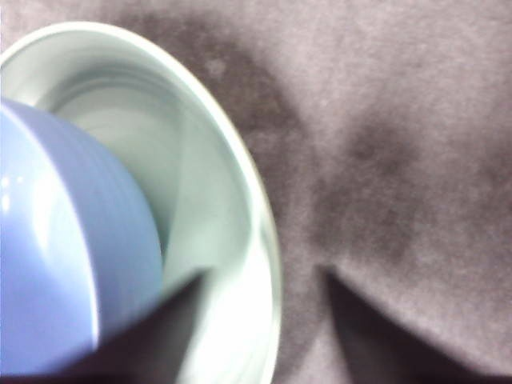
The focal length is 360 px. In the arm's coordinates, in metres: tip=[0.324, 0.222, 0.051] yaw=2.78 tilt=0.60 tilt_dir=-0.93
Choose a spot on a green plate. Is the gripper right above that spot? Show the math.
Green plate: at (216, 184)
Where the gripper would land: (265, 277)
Gap right in the image ≈ -0.033 m
Gap up in the image ≈ 0.029 m
Image right, in the arm's axes = (cos(yaw), sin(yaw)) = (cos(2.78), sin(2.78)) = (-0.935, 0.354)
Image up, in the arm's axes = (-sin(yaw), cos(yaw)) = (-0.354, -0.935)
Move = gap right × image right + gap up × image up = -0.033 × (-0.935, 0.354) + 0.029 × (-0.354, -0.935) = (0.021, -0.039) m
Target = tip + move = (0.324, 0.222) + (0.021, -0.039) = (0.345, 0.183) m
Distance to move = √(0.021² + (-0.039)²) = 0.044 m
Lined up (within 0.02 m)? 0.044 ≥ 0.02, so no
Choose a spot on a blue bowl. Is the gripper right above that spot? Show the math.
Blue bowl: at (56, 264)
Where the gripper would land: (265, 277)
Gap right in the image ≈ -0.114 m
Gap up in the image ≈ -0.011 m, ignoring height (the point only appears above the landing spot because of the viewpoint)
Image right, in the arm's axes = (cos(yaw), sin(yaw)) = (cos(2.78), sin(2.78)) = (-0.935, 0.354)
Image up, in the arm's axes = (-sin(yaw), cos(yaw)) = (-0.354, -0.935)
Move = gap right × image right + gap up × image up = -0.114 × (-0.935, 0.354) + (-0.011) × (-0.354, -0.935) = (0.110, -0.030) m
Target = tip + move = (0.324, 0.222) + (0.110, -0.030) = (0.434, 0.192) m
Distance to move = √(0.110² + (-0.030)²) = 0.114 m
Lined up (within 0.02 m)? 0.114 ≥ 0.02, so no
